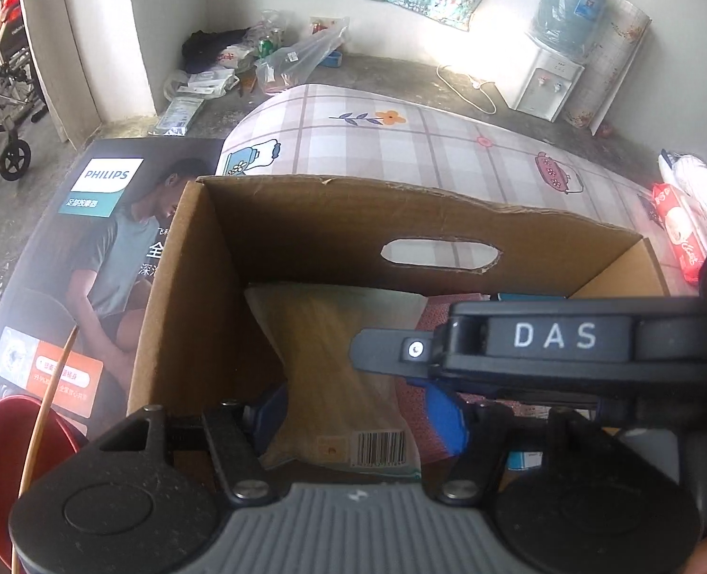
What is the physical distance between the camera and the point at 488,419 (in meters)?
0.087

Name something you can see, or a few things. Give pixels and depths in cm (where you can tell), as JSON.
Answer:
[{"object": "soft beige packet", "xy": [339, 359], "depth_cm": 20.1}, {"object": "open cardboard box", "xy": [305, 227], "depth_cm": 19.7}, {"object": "red bowl", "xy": [17, 445]}, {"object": "water dispenser", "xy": [551, 76]}, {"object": "checked tablecloth", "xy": [400, 137], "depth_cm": 38.9}, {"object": "red-white pack", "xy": [680, 231]}]

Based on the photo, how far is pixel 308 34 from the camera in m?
1.353

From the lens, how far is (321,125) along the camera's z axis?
1.282ft

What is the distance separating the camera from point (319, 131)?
15.09 inches

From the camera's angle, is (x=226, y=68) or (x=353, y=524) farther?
(x=226, y=68)

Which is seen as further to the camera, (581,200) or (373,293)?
(581,200)

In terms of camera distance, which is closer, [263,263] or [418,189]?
[418,189]

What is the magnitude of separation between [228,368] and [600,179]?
1.757 ft

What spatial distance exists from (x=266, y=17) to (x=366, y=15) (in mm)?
460

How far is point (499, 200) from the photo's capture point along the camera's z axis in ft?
1.163

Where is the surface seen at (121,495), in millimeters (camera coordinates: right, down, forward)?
(-45, 39, 49)

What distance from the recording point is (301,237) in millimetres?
203

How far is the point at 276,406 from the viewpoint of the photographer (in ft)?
0.394

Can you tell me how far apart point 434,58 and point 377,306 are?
5.721ft

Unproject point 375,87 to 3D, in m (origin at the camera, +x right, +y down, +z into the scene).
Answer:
(0.091, -0.836, 1.311)

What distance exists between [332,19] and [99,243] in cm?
157.1

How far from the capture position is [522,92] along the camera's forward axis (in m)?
1.312
